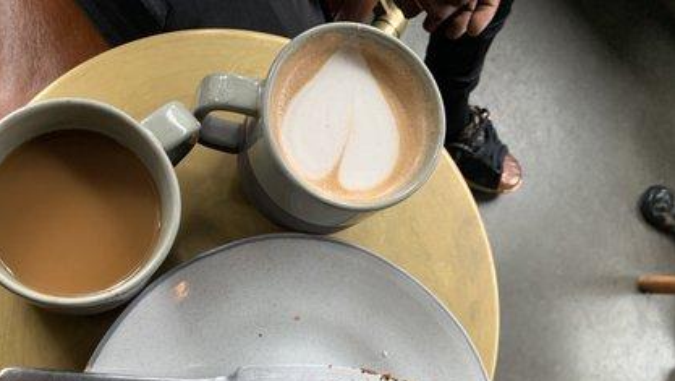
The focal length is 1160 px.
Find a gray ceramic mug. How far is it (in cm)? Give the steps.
Location: (269, 156)
Opposite edges: (204, 143), (444, 130)
Size in pixels = sqrt((444 - 204)**2 + (143 - 130)**2) = 240 px
True size ~ 11.9 cm
Depth = focal length * true size / size in pixels = 1160 * 11.9 / 240 = 57.5 cm
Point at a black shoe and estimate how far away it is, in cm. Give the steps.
Location: (484, 156)
Opposite edges: (470, 107), (505, 192)
Size in pixels = sqrt((505 - 470)**2 + (192 - 107)**2) = 92 px
True size ~ 8.4 cm
Depth = focal length * true size / size in pixels = 1160 * 8.4 / 92 = 105.9 cm
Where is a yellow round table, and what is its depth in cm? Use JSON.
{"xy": [209, 224], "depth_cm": 64.5}
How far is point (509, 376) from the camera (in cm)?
109.6
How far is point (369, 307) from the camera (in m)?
0.61
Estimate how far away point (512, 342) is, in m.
1.10
